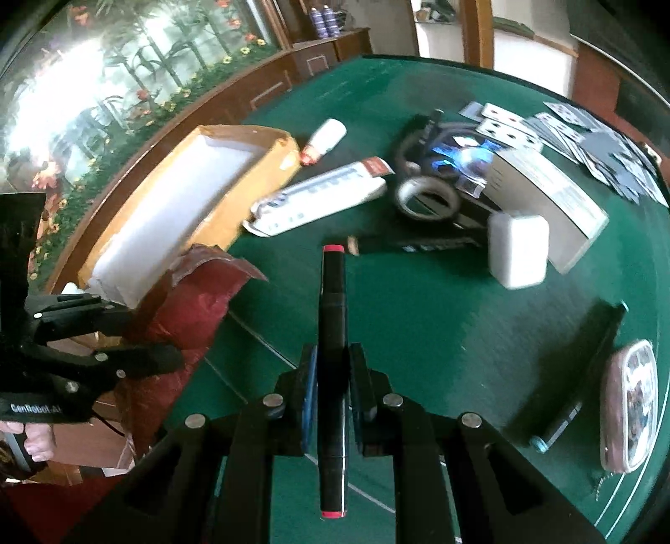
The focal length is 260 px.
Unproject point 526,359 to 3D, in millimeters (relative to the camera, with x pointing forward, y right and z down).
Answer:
(135, 134, 52)

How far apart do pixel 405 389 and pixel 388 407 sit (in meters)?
0.084

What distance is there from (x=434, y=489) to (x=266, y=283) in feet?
0.650

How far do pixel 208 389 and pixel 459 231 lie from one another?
0.784ft

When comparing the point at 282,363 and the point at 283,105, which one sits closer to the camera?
the point at 282,363

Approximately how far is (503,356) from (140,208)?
1.562ft

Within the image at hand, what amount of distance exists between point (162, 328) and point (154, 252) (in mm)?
206

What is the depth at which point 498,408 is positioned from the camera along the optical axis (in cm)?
12.7

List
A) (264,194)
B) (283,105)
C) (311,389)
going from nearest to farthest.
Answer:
(311,389) → (264,194) → (283,105)

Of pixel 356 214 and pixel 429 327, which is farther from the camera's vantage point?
pixel 356 214

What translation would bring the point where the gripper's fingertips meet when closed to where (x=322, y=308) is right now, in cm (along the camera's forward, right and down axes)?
(0.1, -0.6, -2.4)

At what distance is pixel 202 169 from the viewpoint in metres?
0.332

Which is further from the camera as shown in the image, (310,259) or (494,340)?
(310,259)

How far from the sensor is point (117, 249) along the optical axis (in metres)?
0.296

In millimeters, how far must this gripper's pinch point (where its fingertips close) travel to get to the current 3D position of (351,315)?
58

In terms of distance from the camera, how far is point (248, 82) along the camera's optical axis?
2.890ft

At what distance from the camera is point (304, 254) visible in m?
0.221

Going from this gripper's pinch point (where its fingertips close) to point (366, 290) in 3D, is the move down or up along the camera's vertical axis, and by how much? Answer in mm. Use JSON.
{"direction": "up", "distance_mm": 31}

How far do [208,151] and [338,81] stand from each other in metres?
0.303

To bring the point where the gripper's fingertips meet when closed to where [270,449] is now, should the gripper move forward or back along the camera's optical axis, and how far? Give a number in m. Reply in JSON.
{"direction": "back", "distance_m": 0.067}

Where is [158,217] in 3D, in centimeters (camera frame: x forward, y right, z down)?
(30.2, -24.8, -9.5)

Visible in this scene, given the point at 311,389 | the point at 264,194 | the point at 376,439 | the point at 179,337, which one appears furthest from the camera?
the point at 264,194

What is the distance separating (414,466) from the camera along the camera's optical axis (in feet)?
0.167

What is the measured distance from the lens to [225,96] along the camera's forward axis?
0.833 metres

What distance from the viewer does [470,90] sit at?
31.0 centimetres

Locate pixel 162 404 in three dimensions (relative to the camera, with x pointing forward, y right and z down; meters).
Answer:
(0.126, -0.108, 0.077)

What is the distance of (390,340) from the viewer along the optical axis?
169 mm
